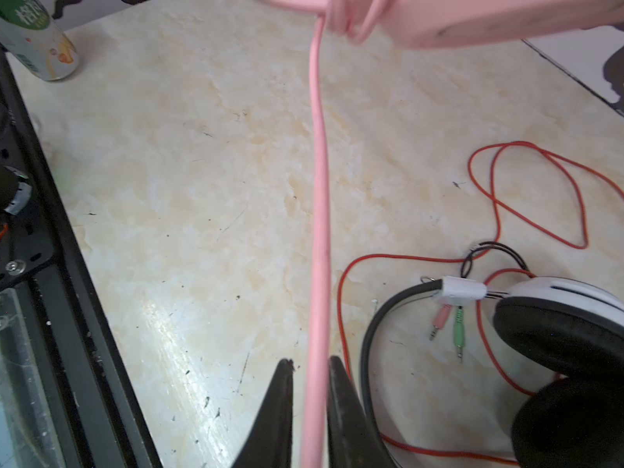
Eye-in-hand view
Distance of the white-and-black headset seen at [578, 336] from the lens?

~0.195 m

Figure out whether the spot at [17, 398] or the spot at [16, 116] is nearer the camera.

the spot at [17, 398]

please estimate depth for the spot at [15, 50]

~0.313 m

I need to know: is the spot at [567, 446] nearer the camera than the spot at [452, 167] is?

yep

